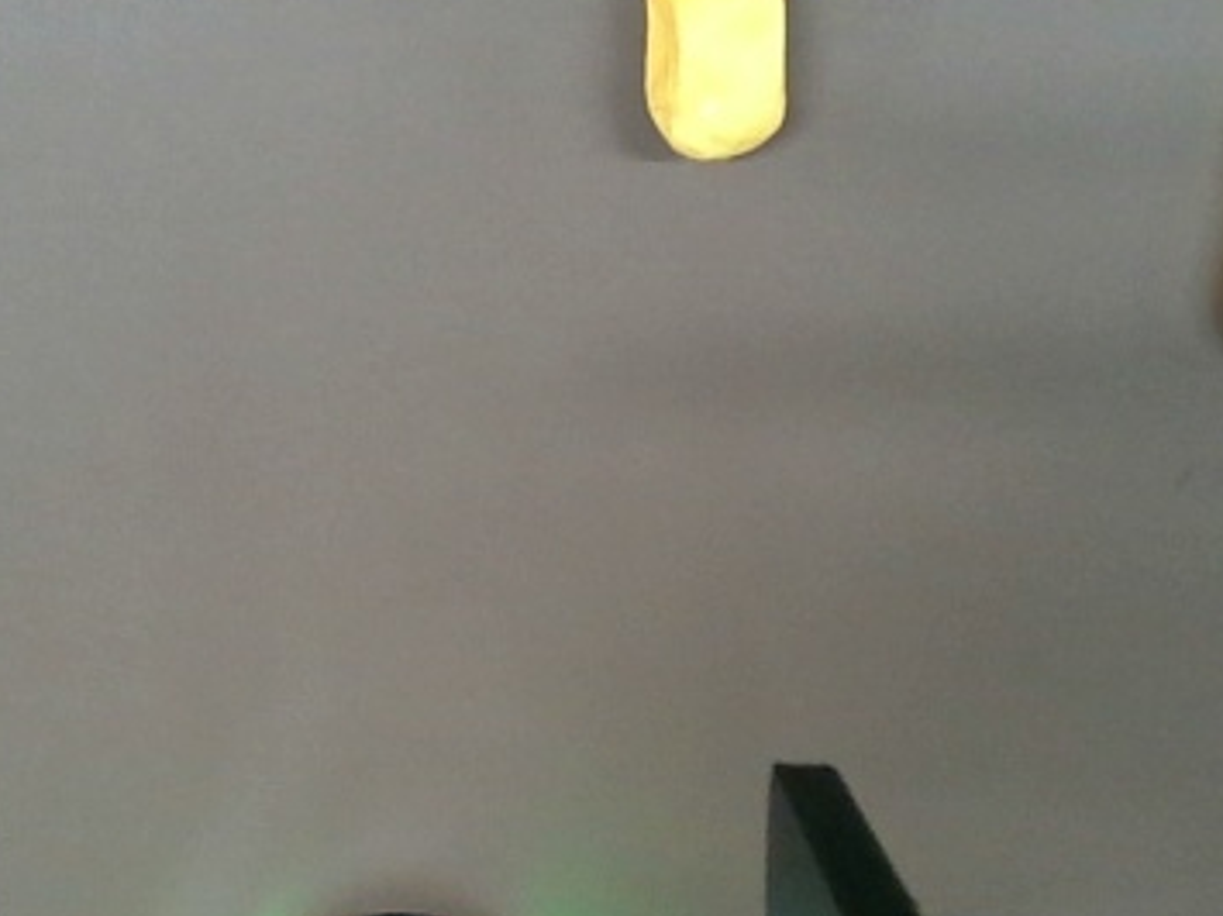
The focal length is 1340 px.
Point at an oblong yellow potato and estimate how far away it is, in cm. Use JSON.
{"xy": [714, 56], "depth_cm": 54.7}
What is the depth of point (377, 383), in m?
0.639
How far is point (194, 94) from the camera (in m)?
0.605
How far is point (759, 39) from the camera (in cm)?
54.5
